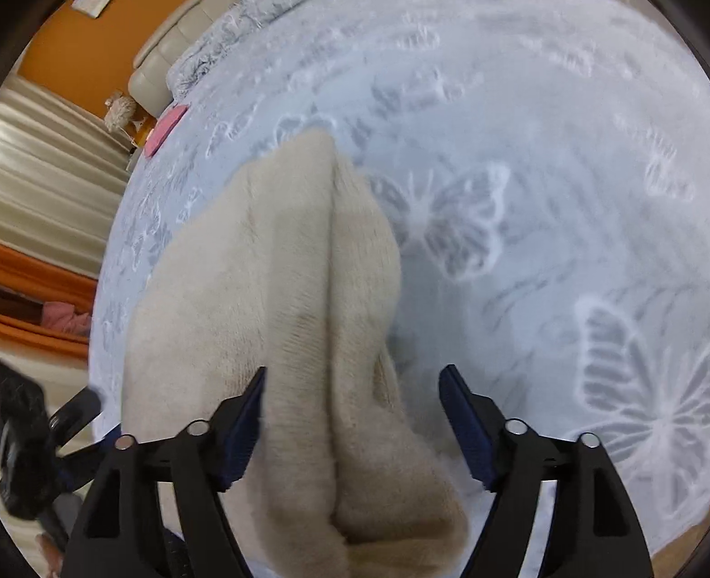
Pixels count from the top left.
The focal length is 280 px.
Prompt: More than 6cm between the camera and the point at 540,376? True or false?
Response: true

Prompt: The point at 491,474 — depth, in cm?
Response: roughly 5.8cm

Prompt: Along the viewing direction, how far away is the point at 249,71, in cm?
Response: roughly 48.9cm

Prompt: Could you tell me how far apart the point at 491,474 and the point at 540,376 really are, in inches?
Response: roughly 3.0in

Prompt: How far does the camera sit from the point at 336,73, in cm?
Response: roughly 27.7cm

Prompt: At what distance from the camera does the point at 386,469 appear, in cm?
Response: roughly 9.2cm

